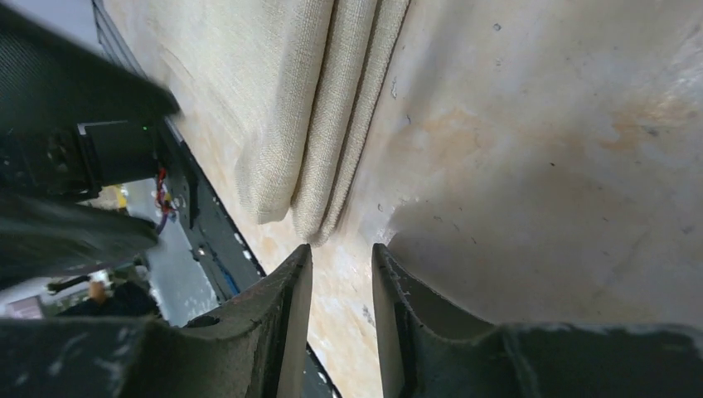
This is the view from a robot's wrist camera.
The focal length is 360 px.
extra depth of the spot at (297, 135) over the spot at (418, 20) - 1.7 in
proximity winner the spot at (670, 183) vs the spot at (449, 55) - the spot at (670, 183)
estimated depth of the spot at (317, 319) - 8.5 in
camera-nearest of the spot at (235, 175) and the spot at (641, 108) - the spot at (641, 108)
